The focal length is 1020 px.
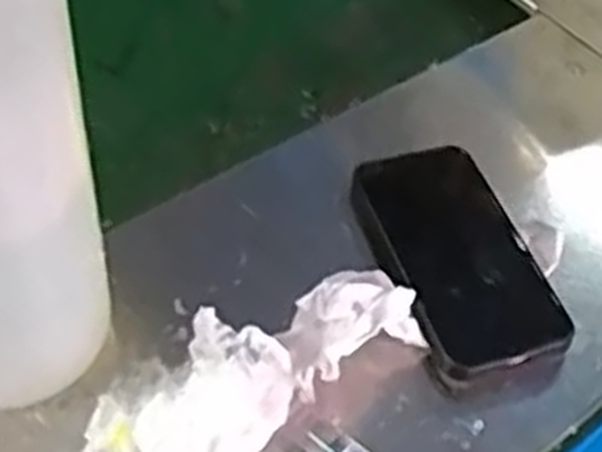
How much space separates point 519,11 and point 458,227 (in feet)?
0.710

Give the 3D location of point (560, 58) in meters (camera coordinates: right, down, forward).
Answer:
(0.176, -0.114, 0.673)

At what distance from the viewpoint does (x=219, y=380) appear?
45.3cm

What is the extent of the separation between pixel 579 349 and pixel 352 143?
17.8cm

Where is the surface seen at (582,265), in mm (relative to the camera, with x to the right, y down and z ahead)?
(156, 22, 556)

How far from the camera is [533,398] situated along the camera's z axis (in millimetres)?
505

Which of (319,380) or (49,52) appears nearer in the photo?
(49,52)

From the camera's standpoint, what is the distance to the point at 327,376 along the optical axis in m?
0.481

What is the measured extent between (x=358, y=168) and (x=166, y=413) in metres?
0.199

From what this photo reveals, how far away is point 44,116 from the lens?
0.369m

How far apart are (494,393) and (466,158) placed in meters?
0.148

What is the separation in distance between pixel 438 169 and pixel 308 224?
3.40 inches

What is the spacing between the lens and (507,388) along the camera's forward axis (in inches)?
20.22

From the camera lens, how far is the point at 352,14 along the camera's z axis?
29.44 inches

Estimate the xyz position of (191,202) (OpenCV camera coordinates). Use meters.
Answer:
(-0.060, -0.013, 0.569)

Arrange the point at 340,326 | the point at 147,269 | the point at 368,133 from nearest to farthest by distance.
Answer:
the point at 340,326 → the point at 147,269 → the point at 368,133

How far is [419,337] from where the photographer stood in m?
0.515

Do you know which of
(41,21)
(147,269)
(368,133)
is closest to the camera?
(41,21)

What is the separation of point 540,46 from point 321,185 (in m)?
0.206

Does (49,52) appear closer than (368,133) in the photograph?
Yes

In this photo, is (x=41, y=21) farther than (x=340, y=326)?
No

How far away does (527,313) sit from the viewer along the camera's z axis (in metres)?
0.513

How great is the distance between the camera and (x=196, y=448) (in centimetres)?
44.4
